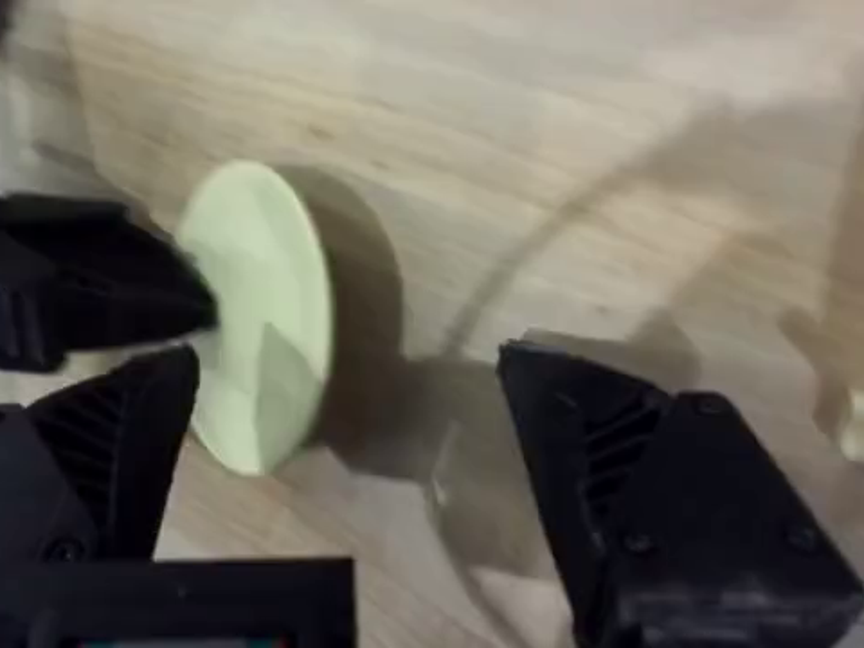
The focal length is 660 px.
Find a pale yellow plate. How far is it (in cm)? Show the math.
Position in the image: (247, 234)
Edges: (245, 163), (271, 468)
Span in the image = √((271 - 245)² + (468 - 163)²) = 306 px
Real span ≈ 11.4 cm
Depth = focal length × real span / span in the image = 660 × 11.4 / 306 = 24.6 cm
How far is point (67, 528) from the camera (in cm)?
11.7
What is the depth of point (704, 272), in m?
0.193
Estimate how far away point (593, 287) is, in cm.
20.8
